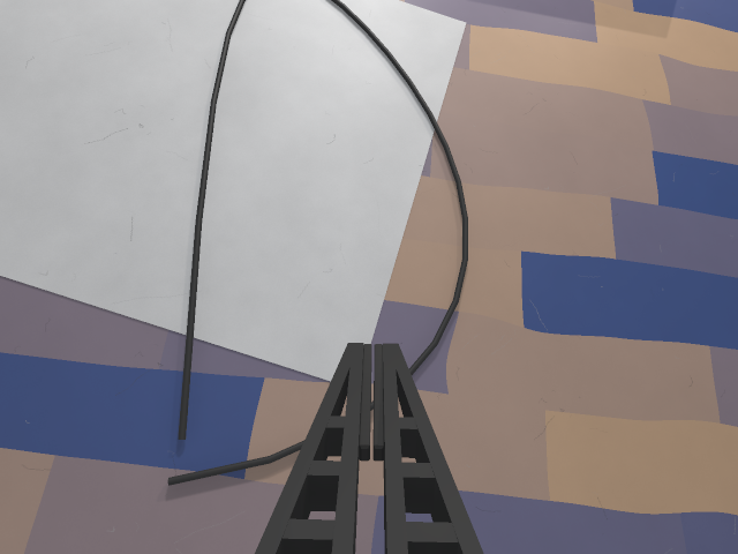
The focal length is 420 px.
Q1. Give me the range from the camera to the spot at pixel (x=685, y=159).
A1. Approximately 13.0 inches

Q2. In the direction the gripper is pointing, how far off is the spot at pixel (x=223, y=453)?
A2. Approximately 2.5 inches

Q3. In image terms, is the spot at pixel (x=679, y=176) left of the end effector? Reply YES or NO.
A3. NO

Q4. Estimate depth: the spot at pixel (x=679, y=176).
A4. Approximately 12.8 inches

